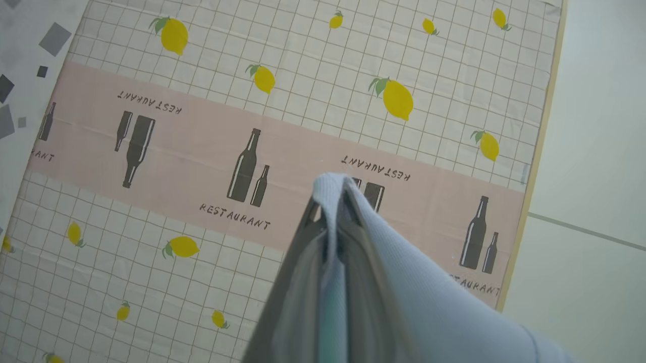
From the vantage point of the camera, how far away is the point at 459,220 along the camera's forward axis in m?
0.610

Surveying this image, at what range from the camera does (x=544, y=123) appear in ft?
2.072

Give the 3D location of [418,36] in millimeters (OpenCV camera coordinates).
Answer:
(250, -355, 632)

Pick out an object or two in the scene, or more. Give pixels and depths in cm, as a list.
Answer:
- lemon-patterned panel [202,150]: 59.3 cm

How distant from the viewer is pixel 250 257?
588 millimetres

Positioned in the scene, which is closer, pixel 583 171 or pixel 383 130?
pixel 383 130

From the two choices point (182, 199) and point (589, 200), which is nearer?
point (182, 199)

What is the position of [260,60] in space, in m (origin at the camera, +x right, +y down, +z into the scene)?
(-0.154, -0.280, 0.609)

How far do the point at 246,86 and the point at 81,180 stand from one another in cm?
47.1

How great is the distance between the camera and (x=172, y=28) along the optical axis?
603 millimetres

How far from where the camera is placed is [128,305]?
576 mm

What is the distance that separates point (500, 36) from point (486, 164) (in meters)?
0.352

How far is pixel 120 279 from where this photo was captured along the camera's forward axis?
1.897 ft

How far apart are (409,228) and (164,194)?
0.601m

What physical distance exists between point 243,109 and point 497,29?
0.706m

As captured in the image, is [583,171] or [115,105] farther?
[583,171]

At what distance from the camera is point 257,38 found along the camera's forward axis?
2.006 feet

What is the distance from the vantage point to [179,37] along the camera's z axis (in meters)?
0.603
